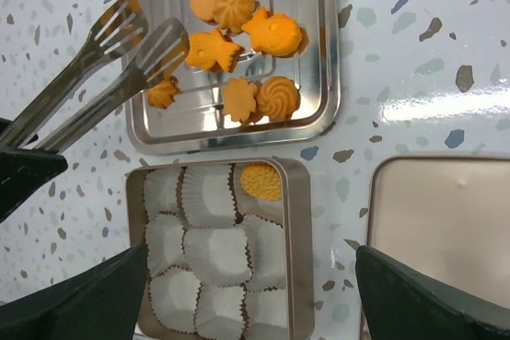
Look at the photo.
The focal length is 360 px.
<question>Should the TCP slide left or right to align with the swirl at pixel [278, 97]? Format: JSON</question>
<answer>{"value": "right"}</answer>
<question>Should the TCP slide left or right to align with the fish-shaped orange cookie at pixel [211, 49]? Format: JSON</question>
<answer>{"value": "left"}</answer>
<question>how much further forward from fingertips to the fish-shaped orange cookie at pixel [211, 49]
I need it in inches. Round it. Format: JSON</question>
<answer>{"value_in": 11}</answer>
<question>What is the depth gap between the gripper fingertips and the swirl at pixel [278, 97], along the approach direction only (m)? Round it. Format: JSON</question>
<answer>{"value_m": 0.21}</answer>
